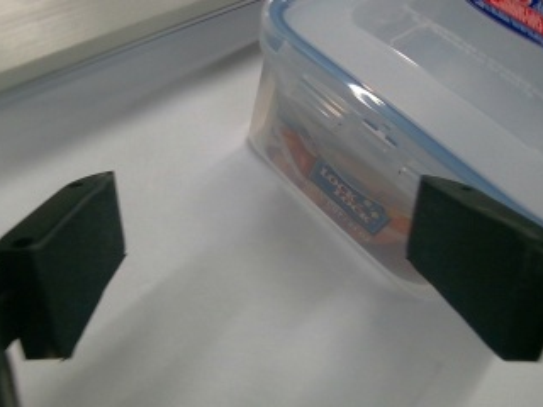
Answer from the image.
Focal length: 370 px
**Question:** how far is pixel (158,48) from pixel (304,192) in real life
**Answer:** 11.5 centimeters

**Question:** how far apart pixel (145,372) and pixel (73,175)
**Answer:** 8.6 centimeters

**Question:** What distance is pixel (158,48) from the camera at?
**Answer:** 19.9 centimeters

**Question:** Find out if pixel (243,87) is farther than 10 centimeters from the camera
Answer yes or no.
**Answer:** yes

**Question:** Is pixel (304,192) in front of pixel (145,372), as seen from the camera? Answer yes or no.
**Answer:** no

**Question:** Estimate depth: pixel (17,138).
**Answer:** 15.3 centimeters

